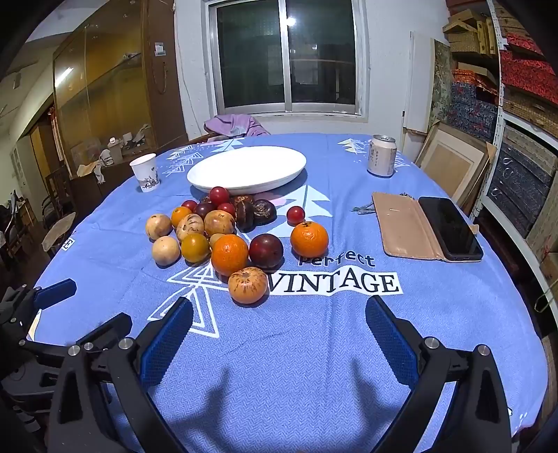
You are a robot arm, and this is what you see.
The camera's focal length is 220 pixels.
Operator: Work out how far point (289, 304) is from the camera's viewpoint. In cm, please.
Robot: 20.9 cm
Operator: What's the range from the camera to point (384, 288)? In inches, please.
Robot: 8.5 in
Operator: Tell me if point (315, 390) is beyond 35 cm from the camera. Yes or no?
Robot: no
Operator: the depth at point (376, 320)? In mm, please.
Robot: 96 mm
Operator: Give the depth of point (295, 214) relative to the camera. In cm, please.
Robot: 30.7 cm
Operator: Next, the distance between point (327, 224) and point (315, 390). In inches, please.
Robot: 9.0 in
